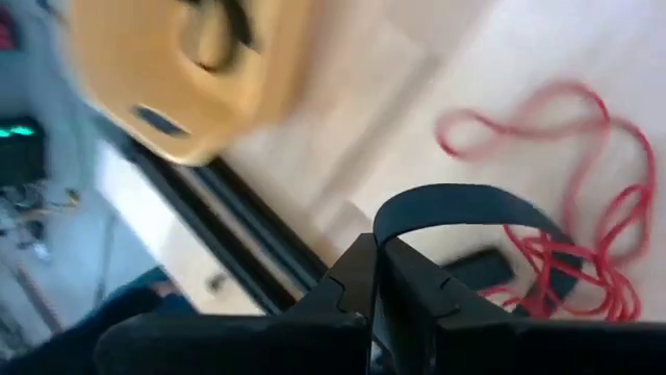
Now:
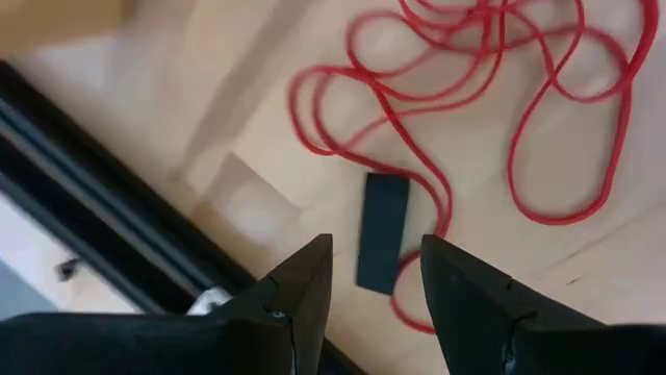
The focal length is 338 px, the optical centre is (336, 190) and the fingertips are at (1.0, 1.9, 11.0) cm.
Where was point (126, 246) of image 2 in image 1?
[266, 268]
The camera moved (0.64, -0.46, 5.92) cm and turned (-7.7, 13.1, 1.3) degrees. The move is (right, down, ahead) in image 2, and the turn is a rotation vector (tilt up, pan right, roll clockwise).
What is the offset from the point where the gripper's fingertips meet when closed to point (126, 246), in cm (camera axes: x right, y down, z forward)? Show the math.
Same point in image 1: (266, 268)
Lens distortion: small
Without the rotation = (266, 268) rotated by (7.7, -13.1, -1.3) degrees = (184, 228)
Parallax in x = 184 − 126 = 58 px
Pixels from centre = 184 − 336 = -152 px
Depth = (focal length × move right − pixels from centre × move ahead) ÷ parallax = (338 × 0.64 − (-152) × 5.92) ÷ 58 = (216.32 − (-899.84)) ÷ 58 = 1116.16 ÷ 58 = 19.2 cm
Right of the camera = (x − centre x) × depth ÷ focal length = (126 − 336) × 19.2 ÷ 338 = -11.9 cm
Down from the camera = (y − centre y) × depth ÷ focal length = (246 − 190) × 19.2 ÷ 338 = 3.2 cm
From the fingertips = (right, down, depth) − fingertips = (-11.9, 3.2, 19.2) − (1.0, 1.9, 11.0) = (-12.9, 1.3, 8.2) cm
Would the fingertips close on that exact spot? no
